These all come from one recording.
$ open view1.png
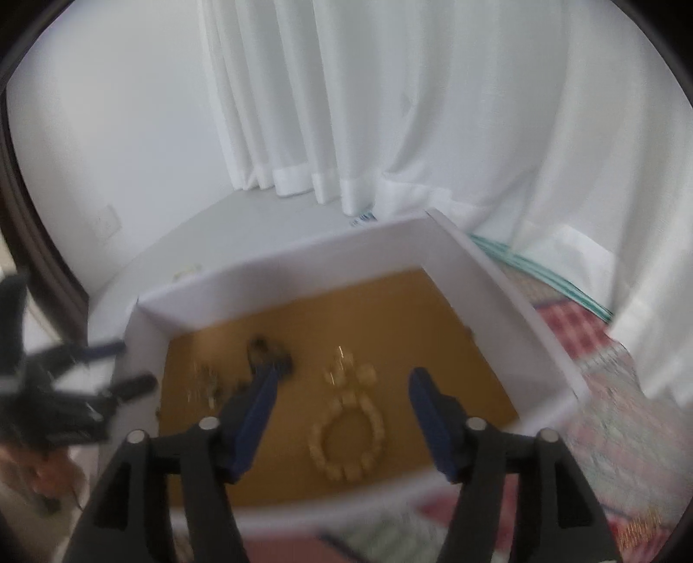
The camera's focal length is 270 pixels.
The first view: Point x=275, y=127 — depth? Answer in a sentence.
It's roughly 0.56 m from the lens.
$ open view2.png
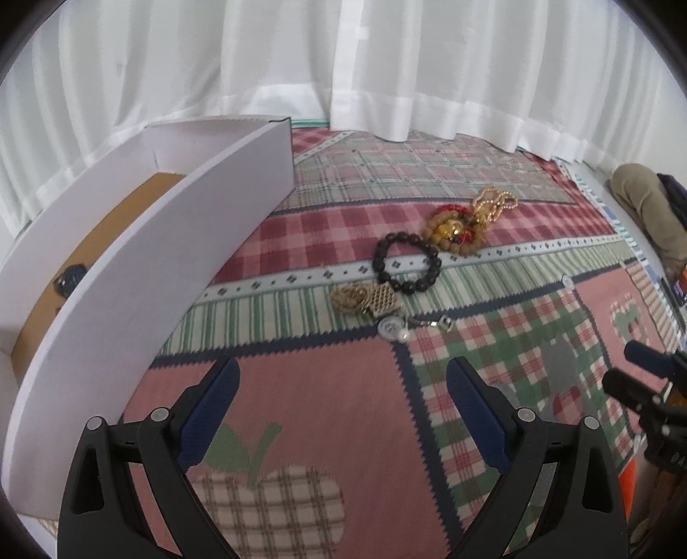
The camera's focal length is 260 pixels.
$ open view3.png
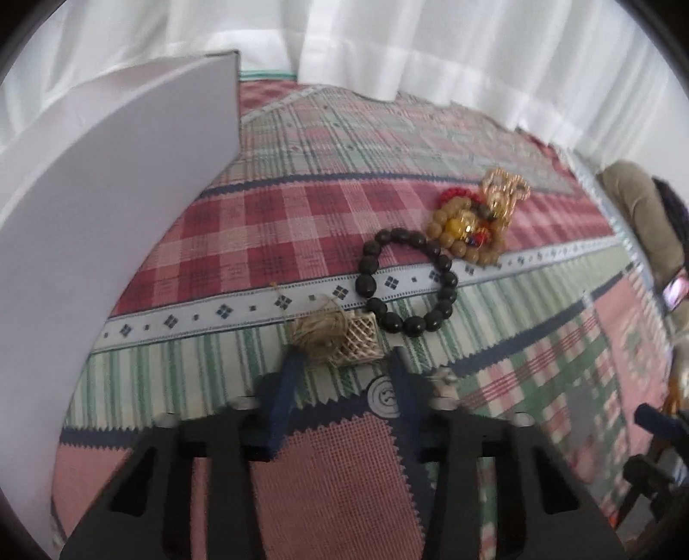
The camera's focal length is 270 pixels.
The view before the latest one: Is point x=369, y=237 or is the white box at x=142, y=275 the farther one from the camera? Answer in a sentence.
It's point x=369, y=237.
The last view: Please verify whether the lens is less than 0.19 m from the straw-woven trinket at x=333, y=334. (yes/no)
Yes
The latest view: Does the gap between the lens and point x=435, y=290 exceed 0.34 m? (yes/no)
No
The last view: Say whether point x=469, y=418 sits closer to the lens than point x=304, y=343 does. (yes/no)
Yes
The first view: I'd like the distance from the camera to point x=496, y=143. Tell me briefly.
Looks like 0.28 m.
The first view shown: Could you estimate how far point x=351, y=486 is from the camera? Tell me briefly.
About 0.21 m from the camera.
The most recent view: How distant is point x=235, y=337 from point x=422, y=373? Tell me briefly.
roughly 0.10 m
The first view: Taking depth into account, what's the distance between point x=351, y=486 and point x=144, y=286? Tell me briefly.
Close to 0.62 m.
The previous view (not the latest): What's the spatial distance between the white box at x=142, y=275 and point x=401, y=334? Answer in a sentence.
It comes to 0.20 m.
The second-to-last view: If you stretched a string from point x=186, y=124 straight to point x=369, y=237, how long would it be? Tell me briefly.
0.31 m
